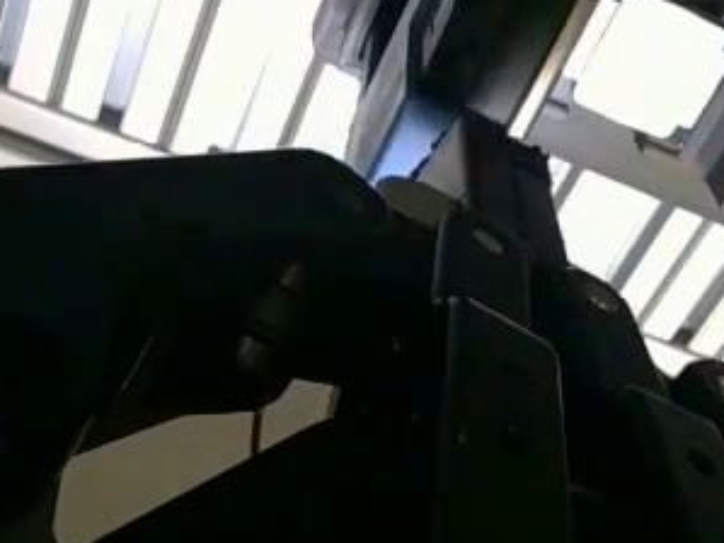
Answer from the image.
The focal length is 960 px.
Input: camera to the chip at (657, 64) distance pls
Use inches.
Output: 12
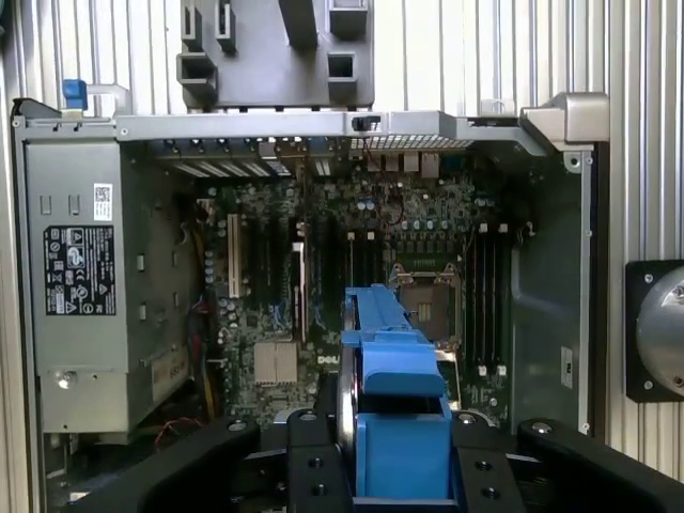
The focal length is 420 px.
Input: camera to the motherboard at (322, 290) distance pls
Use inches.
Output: 17
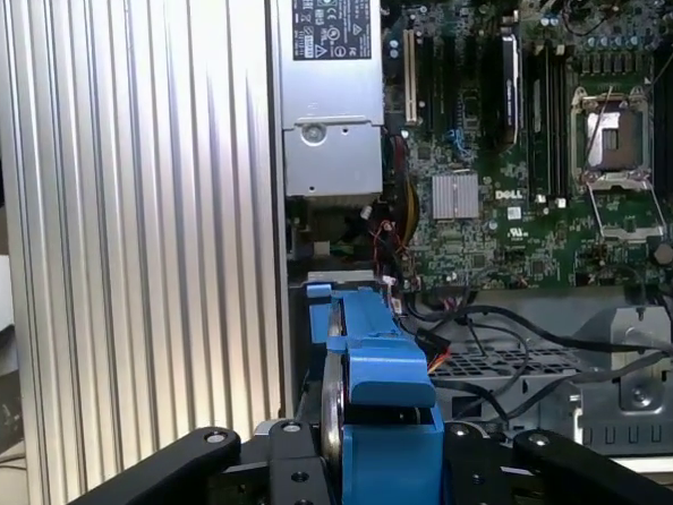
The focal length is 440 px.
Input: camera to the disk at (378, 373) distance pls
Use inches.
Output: 4
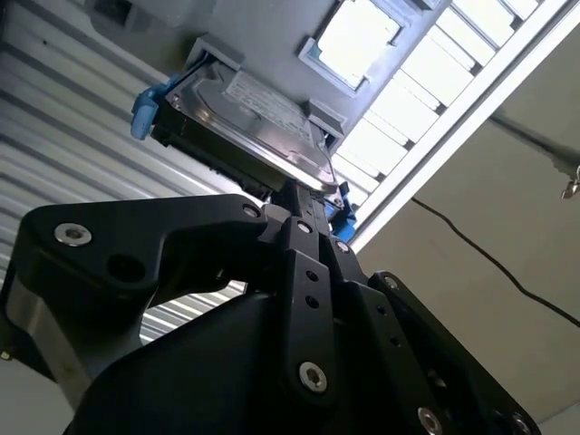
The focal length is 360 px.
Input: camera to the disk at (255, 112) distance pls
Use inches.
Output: 8
